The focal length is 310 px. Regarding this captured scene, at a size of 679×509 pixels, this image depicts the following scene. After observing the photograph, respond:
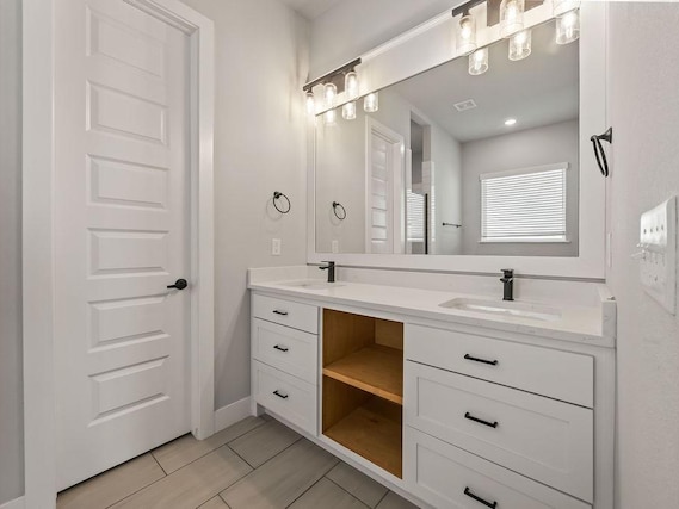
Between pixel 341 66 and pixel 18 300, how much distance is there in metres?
2.06

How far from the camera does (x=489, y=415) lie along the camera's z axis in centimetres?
100

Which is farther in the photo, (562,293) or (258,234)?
(258,234)

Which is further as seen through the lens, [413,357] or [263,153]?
[263,153]

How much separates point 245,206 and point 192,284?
0.56 metres

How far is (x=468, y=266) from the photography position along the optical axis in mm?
1533

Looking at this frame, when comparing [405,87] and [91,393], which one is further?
[405,87]

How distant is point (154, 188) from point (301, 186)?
0.97m

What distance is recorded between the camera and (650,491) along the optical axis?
435 millimetres

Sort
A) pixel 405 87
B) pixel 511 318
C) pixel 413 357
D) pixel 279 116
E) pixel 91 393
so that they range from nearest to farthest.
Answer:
pixel 511 318 < pixel 413 357 < pixel 91 393 < pixel 405 87 < pixel 279 116

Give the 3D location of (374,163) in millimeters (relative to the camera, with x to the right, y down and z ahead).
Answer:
(228, -587, 1991)

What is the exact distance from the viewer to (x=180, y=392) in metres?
1.75

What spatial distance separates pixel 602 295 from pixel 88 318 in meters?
2.05

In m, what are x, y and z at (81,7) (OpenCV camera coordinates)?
(-1.13, -1.09, 1.41)

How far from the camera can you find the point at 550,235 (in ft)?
4.31

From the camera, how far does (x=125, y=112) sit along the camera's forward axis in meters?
1.54

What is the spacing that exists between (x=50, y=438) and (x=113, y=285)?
63 centimetres

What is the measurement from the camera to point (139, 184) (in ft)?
5.18

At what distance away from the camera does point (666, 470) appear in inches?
14.0

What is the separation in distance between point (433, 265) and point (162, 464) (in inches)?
66.4

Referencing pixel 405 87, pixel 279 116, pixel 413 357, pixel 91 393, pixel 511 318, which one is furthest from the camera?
pixel 279 116

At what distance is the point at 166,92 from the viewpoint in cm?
167

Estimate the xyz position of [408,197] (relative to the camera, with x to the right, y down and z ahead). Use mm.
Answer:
(411, -337, 1802)
